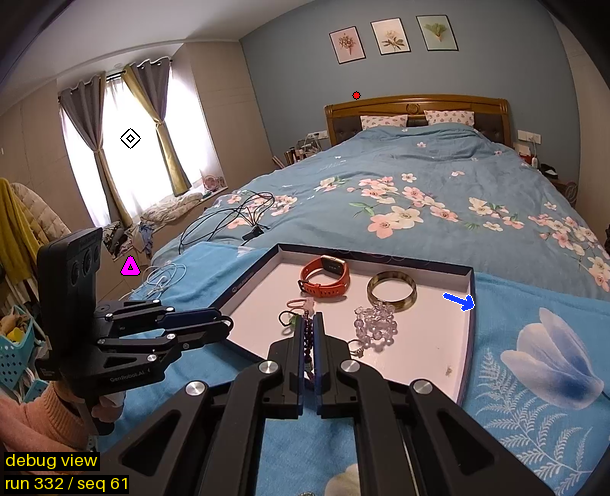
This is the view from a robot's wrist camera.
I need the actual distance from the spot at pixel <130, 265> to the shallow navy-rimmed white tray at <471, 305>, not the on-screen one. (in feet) 7.4 ft.
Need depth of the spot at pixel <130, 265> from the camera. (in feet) 5.4 ft.
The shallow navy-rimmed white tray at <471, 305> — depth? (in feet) 0.7 ft.
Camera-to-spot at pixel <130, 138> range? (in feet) 5.4 ft.
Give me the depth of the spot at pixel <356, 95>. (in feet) 6.0 ft.
